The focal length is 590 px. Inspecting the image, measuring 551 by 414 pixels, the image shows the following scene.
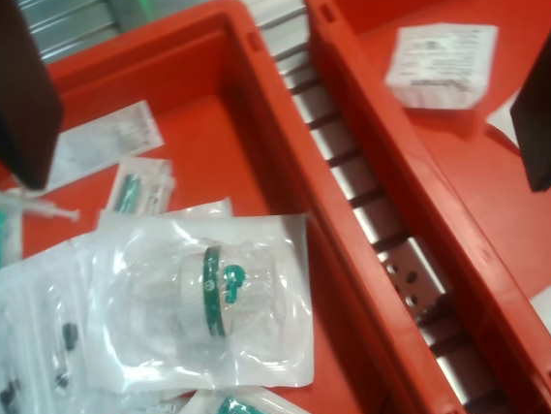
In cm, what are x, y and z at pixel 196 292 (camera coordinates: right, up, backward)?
(-4.6, -5.0, -34.5)

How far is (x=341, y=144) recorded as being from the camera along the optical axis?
18.17 inches

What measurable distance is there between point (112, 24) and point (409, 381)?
16.46 inches

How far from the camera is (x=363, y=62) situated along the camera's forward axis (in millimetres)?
397

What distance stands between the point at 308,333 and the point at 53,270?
18.0 cm

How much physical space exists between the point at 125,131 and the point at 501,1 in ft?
1.08

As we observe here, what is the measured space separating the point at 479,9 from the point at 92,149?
341 millimetres

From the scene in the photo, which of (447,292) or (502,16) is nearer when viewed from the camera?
(447,292)

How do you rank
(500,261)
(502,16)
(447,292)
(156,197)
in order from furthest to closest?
(502,16), (156,197), (447,292), (500,261)

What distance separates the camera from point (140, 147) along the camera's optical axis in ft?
1.58

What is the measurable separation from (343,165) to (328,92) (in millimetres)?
69

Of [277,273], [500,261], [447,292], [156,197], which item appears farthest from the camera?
[156,197]

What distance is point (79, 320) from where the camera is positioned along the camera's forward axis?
1.283ft

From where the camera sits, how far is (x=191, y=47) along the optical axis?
44.7 centimetres

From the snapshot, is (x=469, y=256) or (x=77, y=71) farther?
(x=77, y=71)

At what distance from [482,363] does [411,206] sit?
0.11 metres

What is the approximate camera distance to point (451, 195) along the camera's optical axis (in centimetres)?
34.2

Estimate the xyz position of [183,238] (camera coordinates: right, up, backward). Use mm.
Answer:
(-61, -21, -394)

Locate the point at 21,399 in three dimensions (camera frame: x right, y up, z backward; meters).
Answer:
(-0.158, -0.120, -0.373)

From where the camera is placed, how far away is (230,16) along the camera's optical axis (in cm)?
43.1

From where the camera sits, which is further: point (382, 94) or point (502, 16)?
point (502, 16)

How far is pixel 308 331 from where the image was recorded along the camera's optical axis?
0.39 meters

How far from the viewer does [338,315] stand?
1.302 ft
